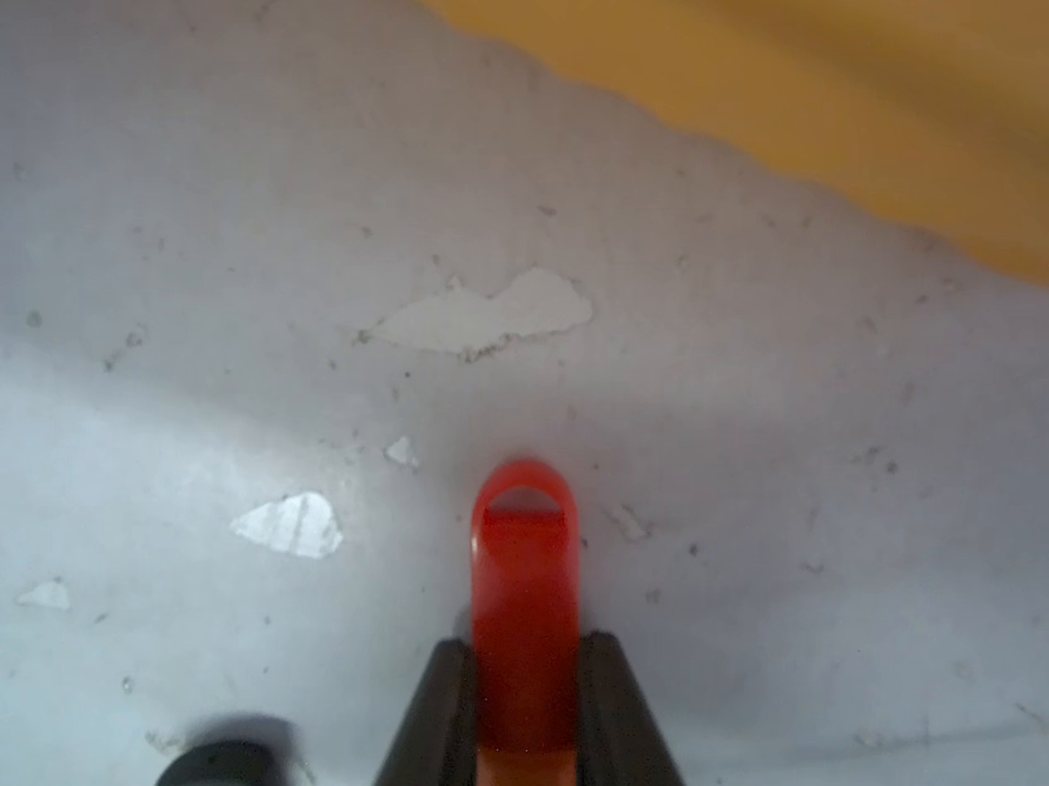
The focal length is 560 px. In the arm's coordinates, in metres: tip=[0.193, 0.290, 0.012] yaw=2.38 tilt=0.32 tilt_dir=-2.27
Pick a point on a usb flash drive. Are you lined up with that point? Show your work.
Usb flash drive: at (522, 622)
Spot straight below the gripper: (525, 671)
Offset right in the image ≈ 0.000 m
Offset up in the image ≈ 0.013 m
Image right, in the arm's axes = (cos(yaw), sin(yaw)) = (cos(2.38), sin(2.38)) = (-0.724, 0.690)
Image up, in the arm's axes = (-sin(yaw), cos(yaw)) = (-0.690, -0.724)
Move = offset right * image right + offset up * image up = 0.000 * (-0.724, 0.690) + 0.013 * (-0.690, -0.724) = (-0.009, -0.009) m
Goal = tip + move = (0.193, 0.290) + (-0.009, -0.009) = (0.184, 0.281) m
Length of the move = sqrt((-0.009)^2 + (-0.009)^2) = 0.013 m
Lined up (within 0.02 m)? 0.013 < 0.02, so yes
